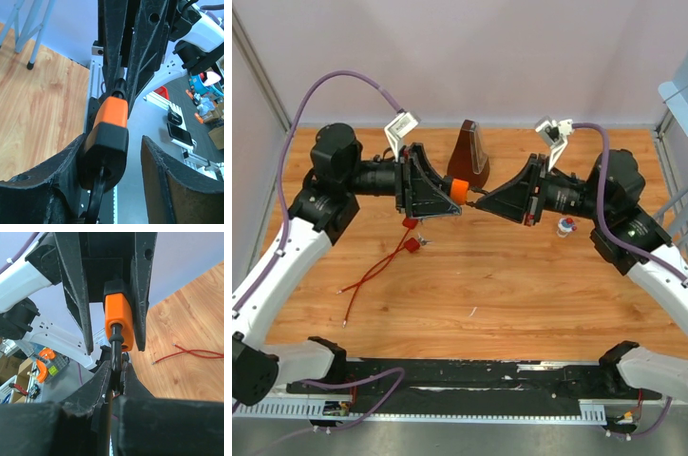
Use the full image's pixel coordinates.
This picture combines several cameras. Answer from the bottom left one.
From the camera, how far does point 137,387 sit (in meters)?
0.09

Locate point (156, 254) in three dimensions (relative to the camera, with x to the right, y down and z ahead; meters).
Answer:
(0.160, -0.316, 0.697)

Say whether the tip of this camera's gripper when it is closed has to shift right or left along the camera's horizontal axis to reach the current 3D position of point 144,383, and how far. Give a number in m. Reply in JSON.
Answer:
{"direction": "right", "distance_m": 0.097}

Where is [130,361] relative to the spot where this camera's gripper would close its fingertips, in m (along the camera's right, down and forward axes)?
(0.061, 0.044, 0.547)

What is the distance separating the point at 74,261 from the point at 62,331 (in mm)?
381

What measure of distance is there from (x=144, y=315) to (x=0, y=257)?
0.68 metres

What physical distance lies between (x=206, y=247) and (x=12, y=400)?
1.16m

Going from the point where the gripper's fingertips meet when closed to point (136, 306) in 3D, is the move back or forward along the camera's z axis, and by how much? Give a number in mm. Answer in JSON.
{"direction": "forward", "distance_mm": 21}

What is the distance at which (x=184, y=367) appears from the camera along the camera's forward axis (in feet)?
1.80

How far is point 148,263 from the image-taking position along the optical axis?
0.17 meters

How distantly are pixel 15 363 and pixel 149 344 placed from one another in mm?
2961

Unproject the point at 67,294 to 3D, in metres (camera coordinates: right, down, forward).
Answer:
(-0.046, -0.052, 0.210)

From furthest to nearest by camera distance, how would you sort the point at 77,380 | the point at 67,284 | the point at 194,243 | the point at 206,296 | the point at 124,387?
the point at 77,380 > the point at 194,243 > the point at 206,296 > the point at 67,284 > the point at 124,387

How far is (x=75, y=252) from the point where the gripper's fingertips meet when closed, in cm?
9.6

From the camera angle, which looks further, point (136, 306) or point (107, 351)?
point (107, 351)

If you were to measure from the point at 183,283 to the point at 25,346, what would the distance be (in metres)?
0.69

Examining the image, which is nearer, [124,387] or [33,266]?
[124,387]

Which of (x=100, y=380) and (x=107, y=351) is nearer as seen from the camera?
(x=100, y=380)

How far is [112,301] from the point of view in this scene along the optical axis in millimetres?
153

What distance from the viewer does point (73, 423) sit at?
4.6 centimetres

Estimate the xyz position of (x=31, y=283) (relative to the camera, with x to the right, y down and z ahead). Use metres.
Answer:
(-0.135, -0.103, 0.343)

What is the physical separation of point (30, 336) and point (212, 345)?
0.47 metres

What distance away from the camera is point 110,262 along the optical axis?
0.627 feet

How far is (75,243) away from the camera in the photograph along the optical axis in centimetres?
15.9

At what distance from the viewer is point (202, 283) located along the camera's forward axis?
685 mm

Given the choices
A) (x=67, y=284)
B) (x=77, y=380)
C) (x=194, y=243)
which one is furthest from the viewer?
(x=77, y=380)

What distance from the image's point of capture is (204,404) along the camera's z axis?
0.107ft
